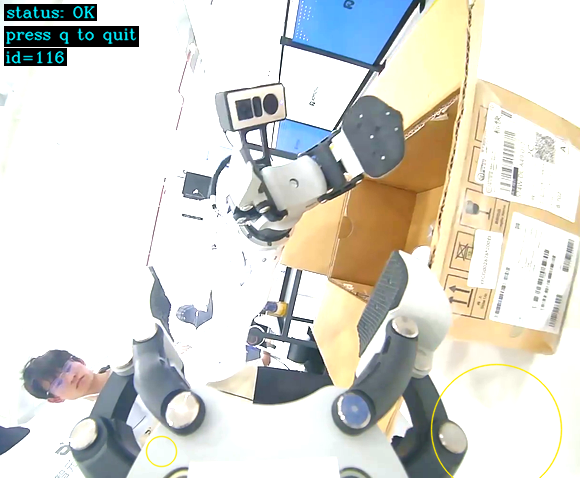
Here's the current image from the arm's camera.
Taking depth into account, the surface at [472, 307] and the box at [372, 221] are 31.6 centimeters apart.
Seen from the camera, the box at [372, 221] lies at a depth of 51.1 centimeters.
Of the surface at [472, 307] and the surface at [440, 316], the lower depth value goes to the surface at [440, 316].
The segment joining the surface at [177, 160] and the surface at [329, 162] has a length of 435.7 centimeters.
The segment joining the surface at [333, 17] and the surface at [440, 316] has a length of 281.9 centimeters.
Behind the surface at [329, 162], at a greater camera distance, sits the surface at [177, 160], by 366.2 centimeters.
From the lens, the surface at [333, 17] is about 200.6 centimeters away.
